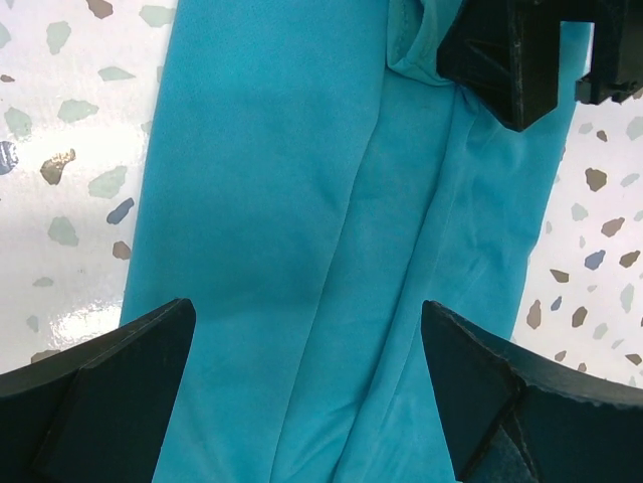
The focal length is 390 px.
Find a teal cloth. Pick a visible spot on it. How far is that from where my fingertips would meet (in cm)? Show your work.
Where the fingertips would meet: pixel (306, 309), depth ≈ 14.8 cm
Teal cloth: pixel (332, 188), depth ≈ 21.4 cm
Ahead = object depth - fingertip depth = 21.4 - 14.8 = 6.6 cm
Right of the fingertips ≈ 1.0 cm
Down from the fingertips ≈ -5.5 cm
Straight-line distance = sqrt(ahead^2 + right^2 + down^2) = sqrt(6.6^2 + 1.0^2 + (-5.5)^2) = 8.6 cm
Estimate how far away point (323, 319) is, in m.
0.224
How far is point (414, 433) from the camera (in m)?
0.247
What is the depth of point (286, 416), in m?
0.227
